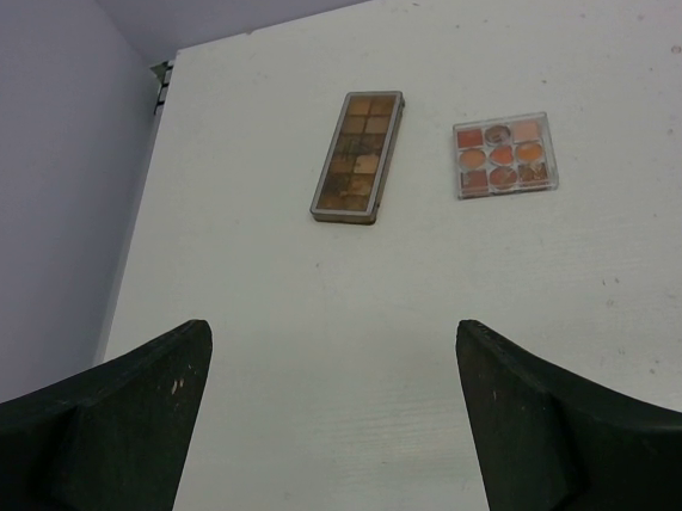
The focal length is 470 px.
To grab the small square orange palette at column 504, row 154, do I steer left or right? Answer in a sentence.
Horizontally, the small square orange palette at column 504, row 154 is offset from the gripper to the right.
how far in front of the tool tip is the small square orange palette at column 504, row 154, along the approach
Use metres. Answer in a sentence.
The small square orange palette at column 504, row 154 lies ahead of the gripper tips, along the gripper axis, by 0.210 meters.
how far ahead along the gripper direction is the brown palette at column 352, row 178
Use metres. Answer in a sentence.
The gripper's remaining advance to be level with the brown palette at column 352, row 178 is 0.214 meters.
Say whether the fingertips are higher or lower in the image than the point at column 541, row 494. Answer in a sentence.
The fingertips are higher in the image.
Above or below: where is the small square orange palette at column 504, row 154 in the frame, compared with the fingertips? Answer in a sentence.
The small square orange palette at column 504, row 154 appears above the fingertips in the frame.
